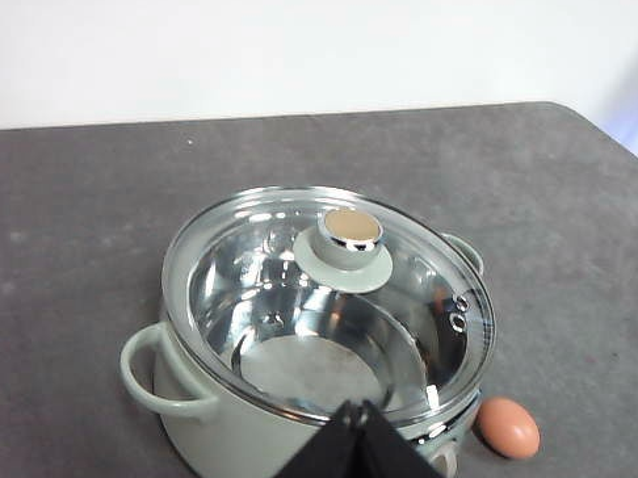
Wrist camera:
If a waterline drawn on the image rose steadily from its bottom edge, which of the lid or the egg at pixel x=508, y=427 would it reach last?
The lid.
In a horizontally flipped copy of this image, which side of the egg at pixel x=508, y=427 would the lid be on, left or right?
Right.
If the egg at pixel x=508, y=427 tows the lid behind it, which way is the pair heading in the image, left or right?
Right.
